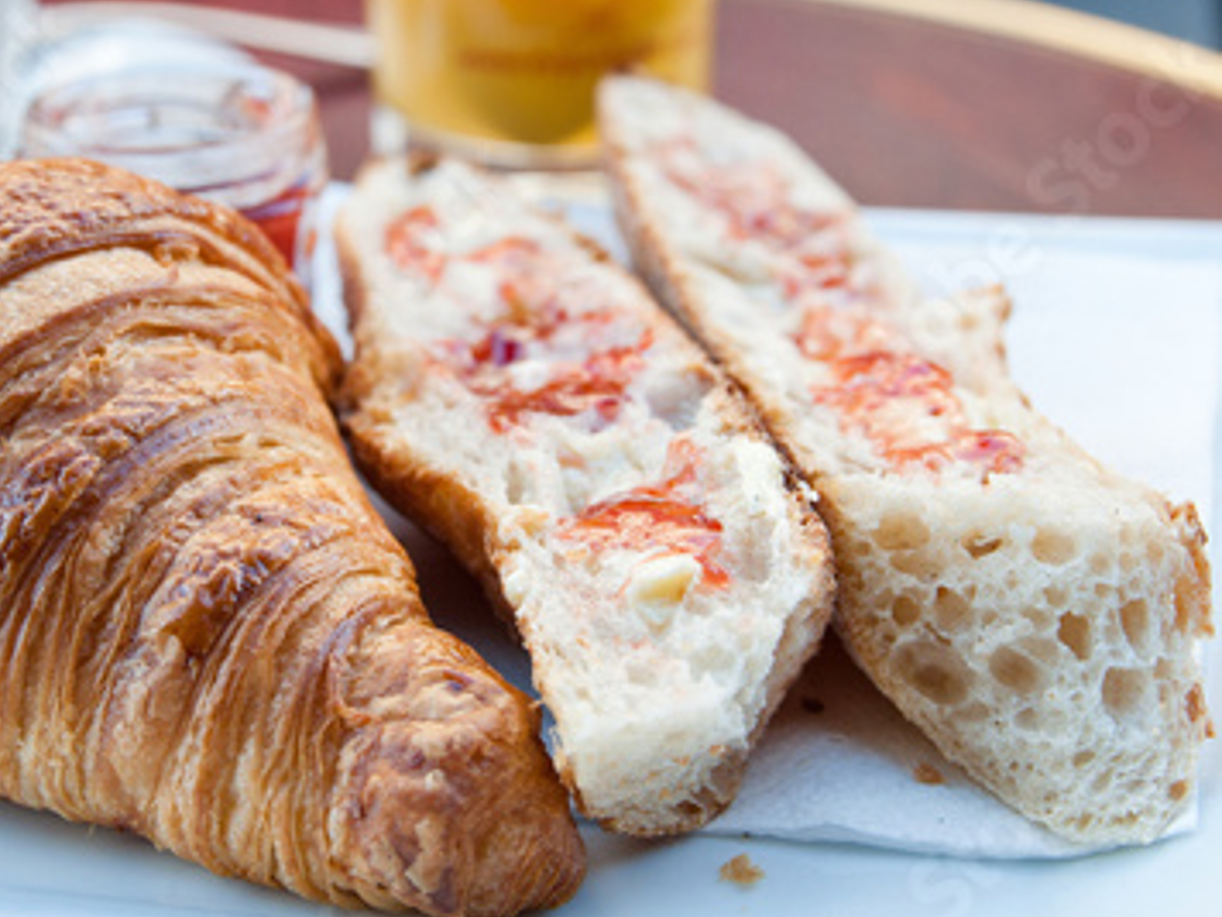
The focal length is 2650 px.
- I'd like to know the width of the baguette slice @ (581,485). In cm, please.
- The baguette slice @ (581,485) measures 4.2 centimetres across.
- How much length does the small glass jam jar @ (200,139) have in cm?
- From one end to the other, the small glass jam jar @ (200,139) is roughly 4.6 centimetres.
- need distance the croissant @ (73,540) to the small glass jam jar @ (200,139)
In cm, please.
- The segment joining the croissant @ (73,540) and the small glass jam jar @ (200,139) has a length of 11.6 centimetres.
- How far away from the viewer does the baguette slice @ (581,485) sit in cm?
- The depth of the baguette slice @ (581,485) is 34.9 centimetres.
